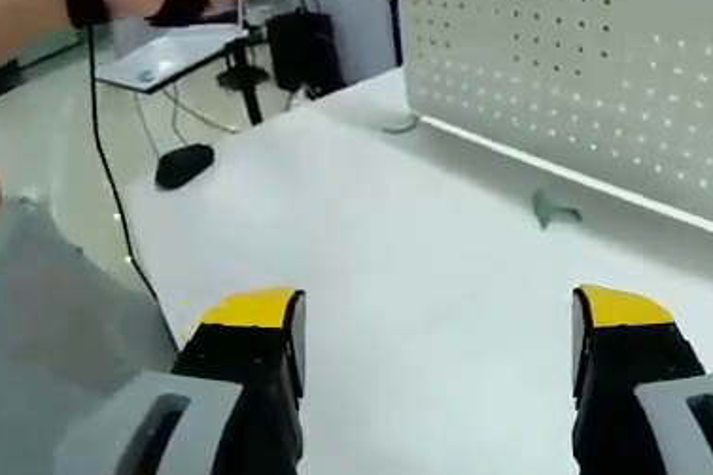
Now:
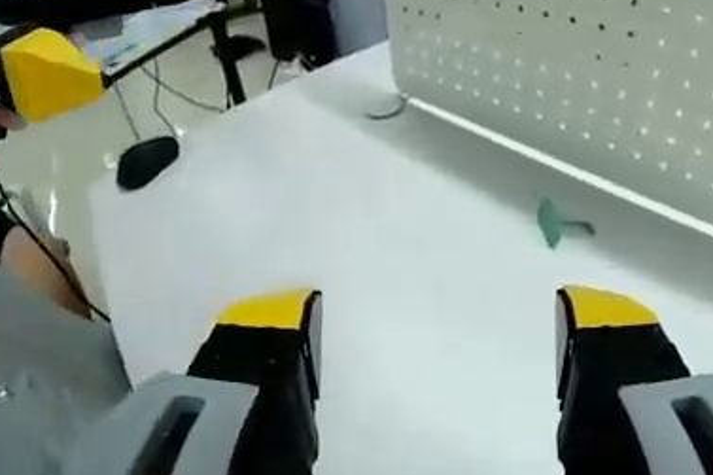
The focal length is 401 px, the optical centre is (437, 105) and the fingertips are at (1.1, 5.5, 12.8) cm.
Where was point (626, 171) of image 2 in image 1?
[626, 174]
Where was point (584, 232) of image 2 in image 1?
[573, 218]
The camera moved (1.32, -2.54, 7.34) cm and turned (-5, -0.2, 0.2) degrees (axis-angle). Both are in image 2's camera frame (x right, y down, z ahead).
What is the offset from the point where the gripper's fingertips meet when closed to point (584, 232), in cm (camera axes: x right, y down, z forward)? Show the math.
Match in image 1: (573, 218)
Lens distortion: large, but it mostly cancels out here
Without the rotation = (573, 218) rotated by (5, 0.2, -0.2) degrees = (572, 181)
Parallax in y = 181 − 232 = -51 px
Pixels from centre = 181 − 105 = 76 px
Depth = (focal length × move down − pixels from centre × move ahead) / parallax = (401 × (-2.54) − 76 × 7.34) / (-51) = (-1018.54 − 557.84) / (-51) = -1576.38 / (-51) = 30.9 cm
Right of the camera ≈ 12.3 cm
Down from the camera ≈ 10.7 cm
From the fingertips = (right, down, depth) − fingertips = (12.3, 10.7, 30.9) − (1.1, 5.5, 12.8) = (11.2, 5.2, 18.1) cm
Would closing now pinch that exact spot? no
